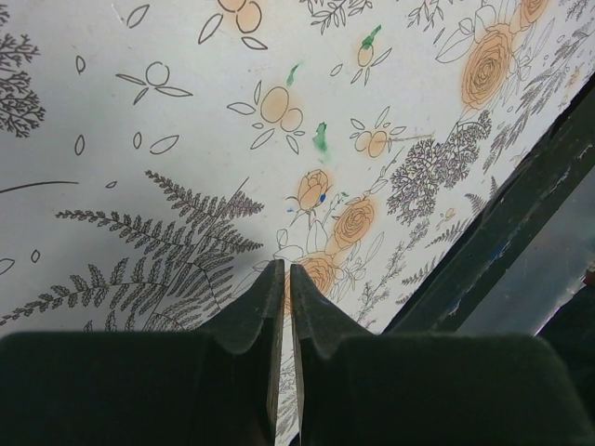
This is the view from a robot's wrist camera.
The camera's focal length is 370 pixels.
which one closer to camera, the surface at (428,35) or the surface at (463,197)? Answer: the surface at (428,35)
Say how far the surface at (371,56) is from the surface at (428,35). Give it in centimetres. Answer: 3.2 centimeters
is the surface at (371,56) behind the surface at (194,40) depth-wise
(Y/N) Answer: Y
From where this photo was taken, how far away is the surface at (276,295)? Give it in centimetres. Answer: 11.5 centimeters
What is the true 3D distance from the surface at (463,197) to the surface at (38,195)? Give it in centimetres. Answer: 23.4 centimeters
